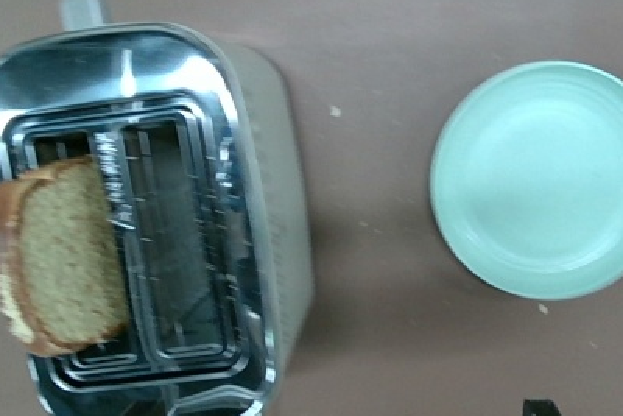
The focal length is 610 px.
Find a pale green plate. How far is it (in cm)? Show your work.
Position in the image: (552, 179)
Edge pixels: (552, 61), (552, 299)
Size in pixels = 299 - 61 = 238 px
Physical size ≈ 20.2 cm
Depth = focal length · physical size / size in pixels = 610 · 20.2 / 238 = 51.8 cm
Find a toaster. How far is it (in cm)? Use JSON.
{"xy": [263, 195], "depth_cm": 36.2}
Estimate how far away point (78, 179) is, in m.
0.349
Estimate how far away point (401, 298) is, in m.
0.543
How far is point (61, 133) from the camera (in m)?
0.342
